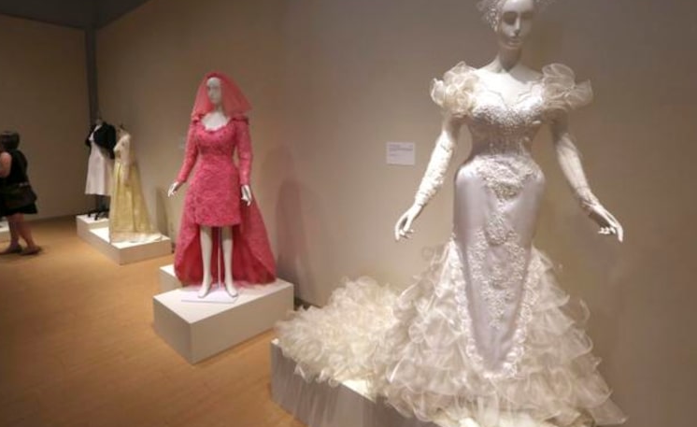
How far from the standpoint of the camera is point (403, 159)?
8.11 feet

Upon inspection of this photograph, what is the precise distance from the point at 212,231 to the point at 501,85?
2.13 meters

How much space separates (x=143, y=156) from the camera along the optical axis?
515cm

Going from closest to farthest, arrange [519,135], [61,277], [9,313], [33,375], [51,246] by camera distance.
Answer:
[519,135]
[33,375]
[9,313]
[61,277]
[51,246]

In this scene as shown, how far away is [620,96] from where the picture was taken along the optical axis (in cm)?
173

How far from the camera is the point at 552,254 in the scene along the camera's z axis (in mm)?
1986

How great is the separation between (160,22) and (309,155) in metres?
2.80

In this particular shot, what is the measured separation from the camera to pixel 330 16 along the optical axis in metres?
2.74

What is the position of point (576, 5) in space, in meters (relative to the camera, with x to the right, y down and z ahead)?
(0.95, -0.87, 1.78)

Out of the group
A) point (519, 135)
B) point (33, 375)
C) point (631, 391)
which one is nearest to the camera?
point (519, 135)

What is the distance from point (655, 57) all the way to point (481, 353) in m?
1.31

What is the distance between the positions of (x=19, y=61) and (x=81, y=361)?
5210mm

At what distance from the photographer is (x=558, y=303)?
1578 millimetres

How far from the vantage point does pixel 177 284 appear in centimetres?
316

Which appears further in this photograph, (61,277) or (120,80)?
(120,80)

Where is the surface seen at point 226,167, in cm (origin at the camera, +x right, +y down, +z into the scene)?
(-79, -30, 269)

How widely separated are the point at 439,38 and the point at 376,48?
0.43 m

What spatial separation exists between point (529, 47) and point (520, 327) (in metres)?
1.23

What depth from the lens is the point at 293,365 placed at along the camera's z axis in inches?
80.8

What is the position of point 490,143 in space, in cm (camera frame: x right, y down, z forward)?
(52, -26, 156)

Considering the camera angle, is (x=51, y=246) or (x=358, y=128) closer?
(x=358, y=128)

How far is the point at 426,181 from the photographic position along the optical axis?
1.60 meters

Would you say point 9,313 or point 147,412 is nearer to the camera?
point 147,412
